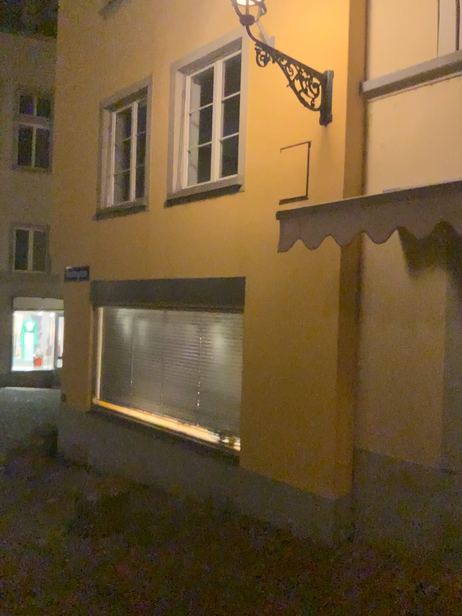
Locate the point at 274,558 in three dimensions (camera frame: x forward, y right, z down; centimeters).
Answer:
(402, 34, 200)

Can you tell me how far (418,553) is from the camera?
12.7 feet

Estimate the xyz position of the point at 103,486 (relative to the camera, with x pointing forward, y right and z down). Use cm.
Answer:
(473, -116, 169)

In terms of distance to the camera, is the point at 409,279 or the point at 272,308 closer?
the point at 409,279

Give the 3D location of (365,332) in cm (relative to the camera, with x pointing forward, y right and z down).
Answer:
(427, 112, 25)

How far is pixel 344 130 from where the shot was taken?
4336 mm

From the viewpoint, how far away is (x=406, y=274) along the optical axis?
13.3ft

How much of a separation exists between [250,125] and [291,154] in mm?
576

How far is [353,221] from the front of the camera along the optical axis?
8.40 feet

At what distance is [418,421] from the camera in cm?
396

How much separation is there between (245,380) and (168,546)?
1.58 meters

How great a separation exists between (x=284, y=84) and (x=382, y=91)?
927mm

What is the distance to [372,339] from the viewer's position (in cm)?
423

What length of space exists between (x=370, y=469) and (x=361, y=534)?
0.54m

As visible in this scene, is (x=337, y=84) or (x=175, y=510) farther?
(x=175, y=510)

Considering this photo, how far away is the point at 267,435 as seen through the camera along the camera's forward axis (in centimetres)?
475

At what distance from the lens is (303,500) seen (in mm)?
4469

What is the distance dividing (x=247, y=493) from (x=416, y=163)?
329cm

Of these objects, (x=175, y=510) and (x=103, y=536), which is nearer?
(x=103, y=536)

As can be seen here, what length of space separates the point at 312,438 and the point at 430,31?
133 inches

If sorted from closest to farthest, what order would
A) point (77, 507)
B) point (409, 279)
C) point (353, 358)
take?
point (409, 279), point (353, 358), point (77, 507)

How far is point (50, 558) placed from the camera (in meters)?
4.04

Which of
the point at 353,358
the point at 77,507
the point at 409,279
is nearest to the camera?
the point at 409,279
